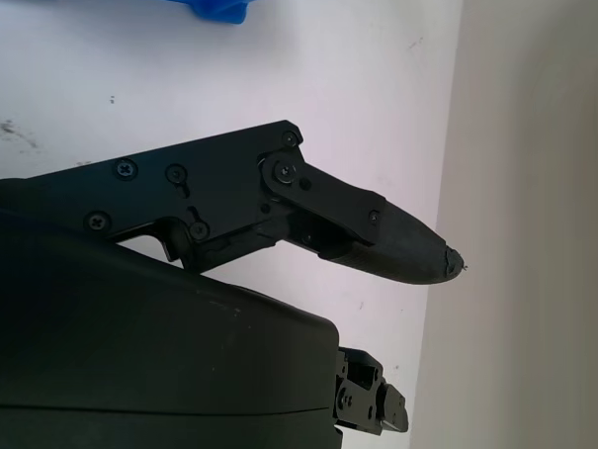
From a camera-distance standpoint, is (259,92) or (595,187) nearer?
(259,92)

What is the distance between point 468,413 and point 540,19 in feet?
2.219

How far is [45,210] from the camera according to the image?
0.213 ft

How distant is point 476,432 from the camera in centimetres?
51.2

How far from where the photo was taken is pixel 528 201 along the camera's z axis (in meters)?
0.577

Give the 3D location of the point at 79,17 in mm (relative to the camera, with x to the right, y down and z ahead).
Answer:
(-98, -93, 175)

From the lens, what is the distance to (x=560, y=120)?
59.4 centimetres

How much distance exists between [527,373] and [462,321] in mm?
104

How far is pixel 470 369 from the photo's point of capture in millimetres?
540

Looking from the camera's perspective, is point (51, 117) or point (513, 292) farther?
point (513, 292)

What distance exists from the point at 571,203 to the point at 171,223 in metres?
0.630

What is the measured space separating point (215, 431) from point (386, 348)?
1.436ft

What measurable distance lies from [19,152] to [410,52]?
0.506 meters

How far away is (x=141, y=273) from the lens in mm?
62

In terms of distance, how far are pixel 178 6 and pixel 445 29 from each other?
0.603m

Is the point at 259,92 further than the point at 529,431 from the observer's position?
No

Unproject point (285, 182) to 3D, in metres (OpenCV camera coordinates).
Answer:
(-0.003, -0.009, 0.085)

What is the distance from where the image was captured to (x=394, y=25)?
486mm

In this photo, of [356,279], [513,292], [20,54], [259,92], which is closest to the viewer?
[20,54]

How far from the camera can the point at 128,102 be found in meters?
0.194

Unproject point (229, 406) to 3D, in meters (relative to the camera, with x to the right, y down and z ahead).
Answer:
(-0.012, 0.032, 0.069)

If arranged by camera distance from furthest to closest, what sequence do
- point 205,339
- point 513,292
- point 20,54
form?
point 513,292 → point 20,54 → point 205,339

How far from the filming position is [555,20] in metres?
0.659
